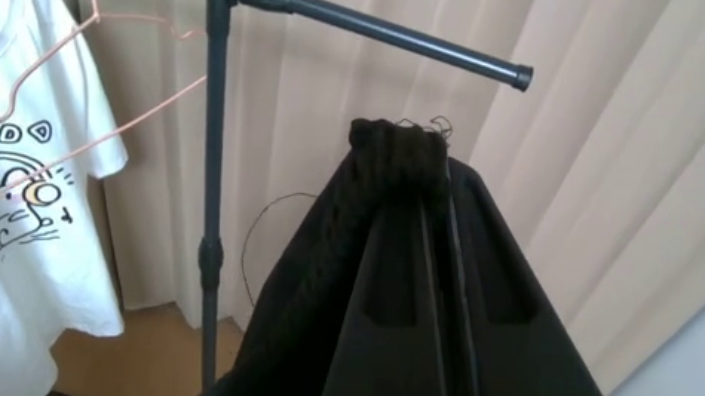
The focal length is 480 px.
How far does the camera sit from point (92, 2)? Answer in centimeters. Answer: 88.7 cm
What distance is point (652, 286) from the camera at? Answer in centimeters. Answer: 99.6 cm
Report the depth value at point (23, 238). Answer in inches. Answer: 32.1 in
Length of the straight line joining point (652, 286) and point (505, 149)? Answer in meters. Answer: 0.477 m
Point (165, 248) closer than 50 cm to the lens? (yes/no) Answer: no
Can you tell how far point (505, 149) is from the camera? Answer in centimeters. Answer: 88.2 cm
